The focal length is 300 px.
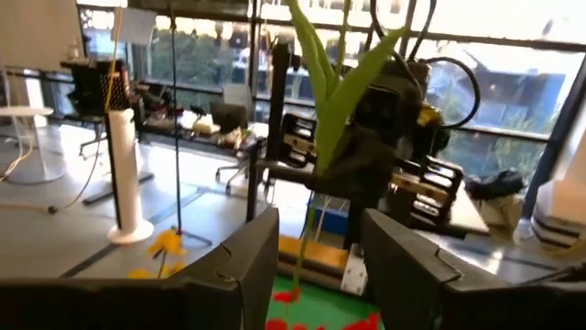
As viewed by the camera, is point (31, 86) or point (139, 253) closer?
point (139, 253)

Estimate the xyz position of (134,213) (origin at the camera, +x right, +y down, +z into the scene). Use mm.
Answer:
(-1192, 331, 2173)

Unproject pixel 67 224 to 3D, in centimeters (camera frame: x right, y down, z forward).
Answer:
(-176.4, 43.1, 226.4)

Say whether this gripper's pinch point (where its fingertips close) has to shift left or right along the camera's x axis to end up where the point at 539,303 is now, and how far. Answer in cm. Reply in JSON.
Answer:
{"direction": "right", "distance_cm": 2.1}

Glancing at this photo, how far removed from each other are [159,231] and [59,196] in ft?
3.681

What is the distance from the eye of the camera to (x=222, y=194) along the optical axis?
299.8 centimetres

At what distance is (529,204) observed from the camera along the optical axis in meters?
2.919

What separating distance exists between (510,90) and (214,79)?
305.6cm

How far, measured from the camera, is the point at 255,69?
130.42 inches

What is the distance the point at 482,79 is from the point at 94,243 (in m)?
3.521

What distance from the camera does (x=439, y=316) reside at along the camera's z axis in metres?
0.059

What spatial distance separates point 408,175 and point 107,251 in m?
2.318

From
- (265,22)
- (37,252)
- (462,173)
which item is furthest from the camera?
(265,22)

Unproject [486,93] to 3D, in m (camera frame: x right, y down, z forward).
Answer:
(1.805, -0.710, 2.783)

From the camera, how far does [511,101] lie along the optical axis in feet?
9.056

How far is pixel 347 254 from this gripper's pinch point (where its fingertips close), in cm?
73.4

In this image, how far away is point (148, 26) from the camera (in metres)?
3.158

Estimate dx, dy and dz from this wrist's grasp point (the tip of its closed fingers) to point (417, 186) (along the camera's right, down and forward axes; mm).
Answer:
(94, -3, 144)

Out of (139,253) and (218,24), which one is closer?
(139,253)

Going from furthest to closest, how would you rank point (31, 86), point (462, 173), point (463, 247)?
point (31, 86), point (463, 247), point (462, 173)

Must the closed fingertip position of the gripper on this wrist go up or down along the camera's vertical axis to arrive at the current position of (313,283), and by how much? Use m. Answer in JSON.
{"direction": "down", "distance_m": 0.249}

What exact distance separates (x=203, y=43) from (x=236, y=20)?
1.558ft

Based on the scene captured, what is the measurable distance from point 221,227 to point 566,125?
321.1cm

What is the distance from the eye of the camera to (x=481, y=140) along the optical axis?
9.623ft

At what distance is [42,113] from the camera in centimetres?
279.1

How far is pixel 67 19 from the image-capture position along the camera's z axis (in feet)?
10.505

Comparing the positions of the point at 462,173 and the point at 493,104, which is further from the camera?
the point at 493,104
